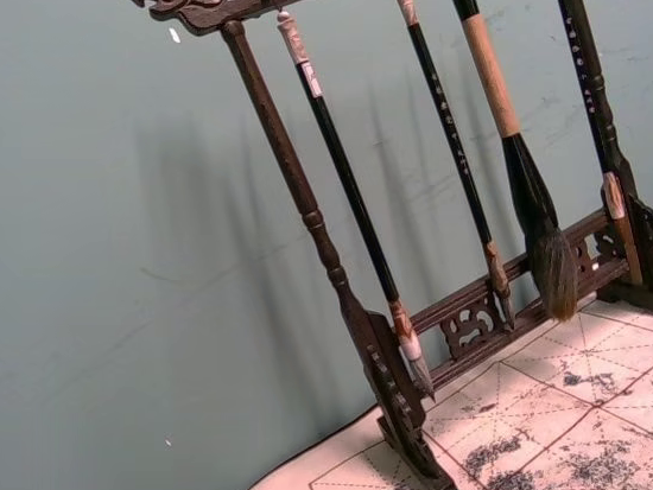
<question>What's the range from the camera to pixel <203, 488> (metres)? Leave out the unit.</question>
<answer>0.389</answer>
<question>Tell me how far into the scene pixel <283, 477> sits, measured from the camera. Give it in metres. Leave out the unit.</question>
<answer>0.327</answer>
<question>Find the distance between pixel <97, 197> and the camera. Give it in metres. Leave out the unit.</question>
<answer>0.338</answer>
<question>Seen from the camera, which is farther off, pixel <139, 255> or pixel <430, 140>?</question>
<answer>pixel <430, 140></answer>
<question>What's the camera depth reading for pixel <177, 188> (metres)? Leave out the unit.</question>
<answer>0.357</answer>
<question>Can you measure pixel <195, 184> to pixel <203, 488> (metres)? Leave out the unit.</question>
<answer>0.250</answer>
